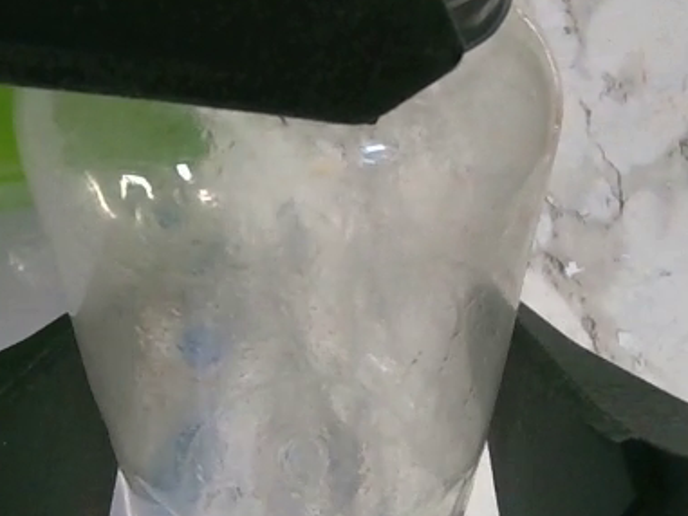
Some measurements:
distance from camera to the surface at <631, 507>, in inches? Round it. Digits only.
3
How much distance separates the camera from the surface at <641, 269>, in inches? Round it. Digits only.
12
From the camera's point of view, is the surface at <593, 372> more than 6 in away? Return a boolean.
False
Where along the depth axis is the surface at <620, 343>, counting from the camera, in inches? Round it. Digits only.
13
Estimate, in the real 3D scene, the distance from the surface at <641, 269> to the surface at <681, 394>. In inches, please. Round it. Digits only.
2
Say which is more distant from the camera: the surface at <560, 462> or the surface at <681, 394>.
surface at <681, 394>
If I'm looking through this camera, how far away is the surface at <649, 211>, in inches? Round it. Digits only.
12
